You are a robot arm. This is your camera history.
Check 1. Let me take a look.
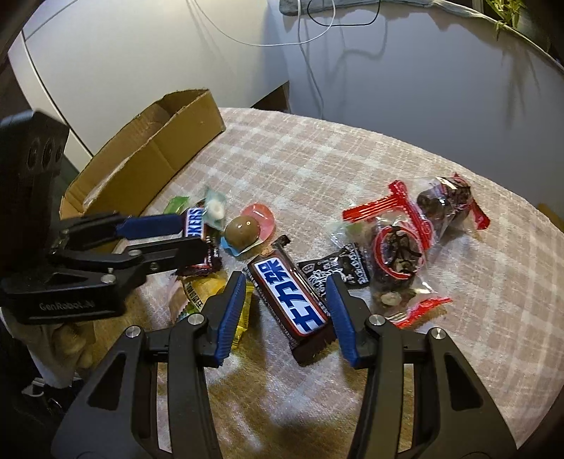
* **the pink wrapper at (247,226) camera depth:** 6 inches
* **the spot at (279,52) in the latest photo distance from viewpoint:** 22 inches
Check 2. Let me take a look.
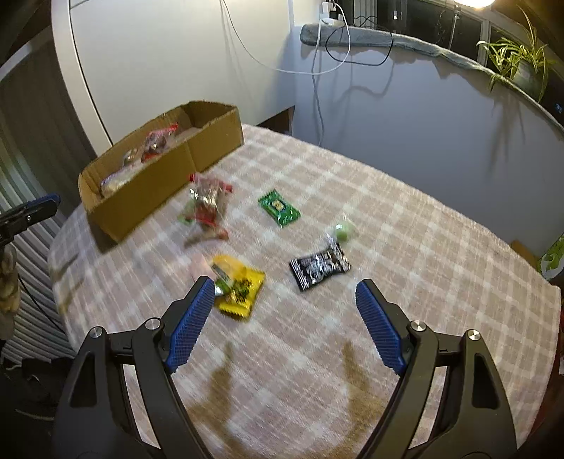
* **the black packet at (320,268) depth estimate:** 7 inches
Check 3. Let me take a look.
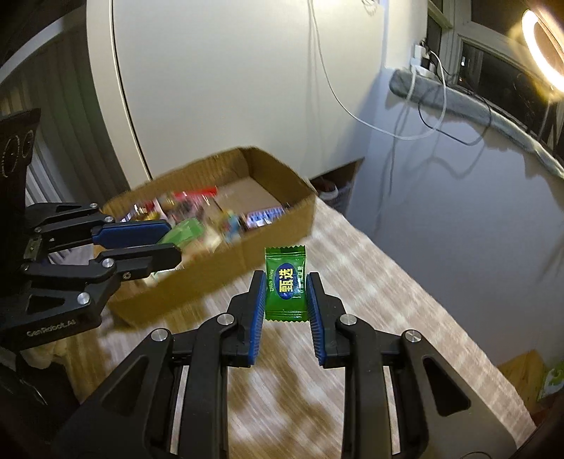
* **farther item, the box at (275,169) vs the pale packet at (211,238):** the box
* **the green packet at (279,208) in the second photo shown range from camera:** 9 inches
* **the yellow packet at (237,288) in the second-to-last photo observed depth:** 7 inches
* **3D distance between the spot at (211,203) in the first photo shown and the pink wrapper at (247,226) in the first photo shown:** 2 inches
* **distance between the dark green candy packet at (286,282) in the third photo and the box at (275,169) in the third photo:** 8 inches
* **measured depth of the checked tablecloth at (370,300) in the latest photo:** 8 inches
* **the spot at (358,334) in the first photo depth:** 3 inches
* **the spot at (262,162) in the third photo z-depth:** 13 inches
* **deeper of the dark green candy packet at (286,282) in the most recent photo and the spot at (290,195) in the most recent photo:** the spot at (290,195) in the most recent photo
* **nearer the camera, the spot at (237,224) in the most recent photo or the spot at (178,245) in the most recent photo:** the spot at (178,245) in the most recent photo
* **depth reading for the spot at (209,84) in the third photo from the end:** 17 inches
